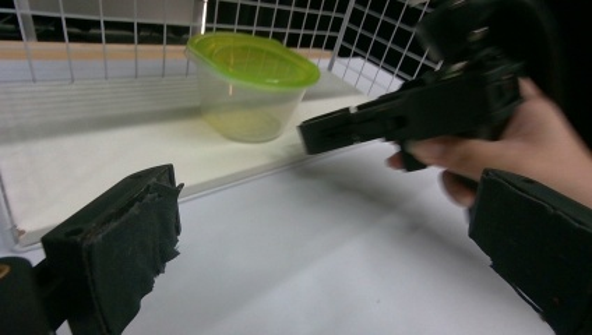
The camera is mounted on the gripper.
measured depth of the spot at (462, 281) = 22.3 cm
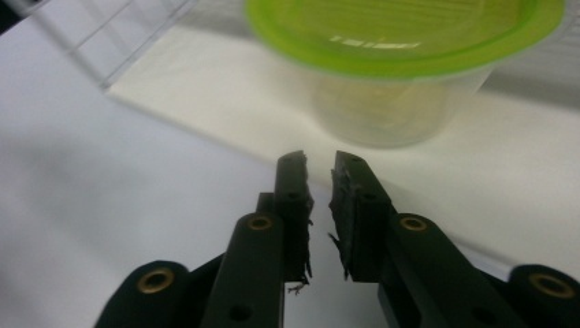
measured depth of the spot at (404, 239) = 6.7 cm
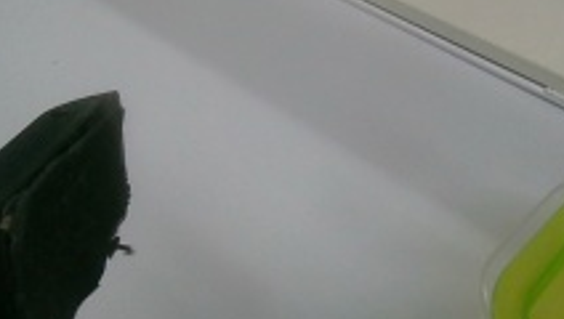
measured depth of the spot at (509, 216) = 21.7 cm
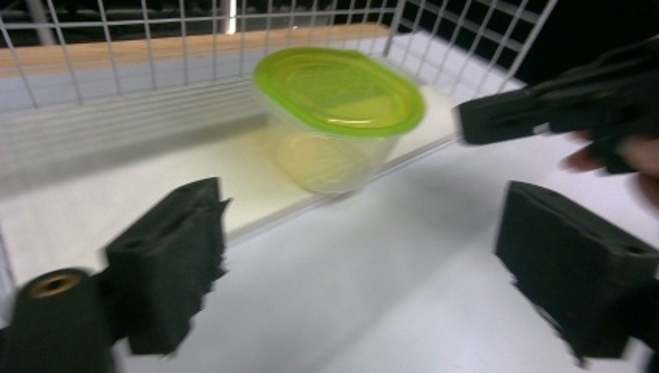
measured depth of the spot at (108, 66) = 30.9 cm
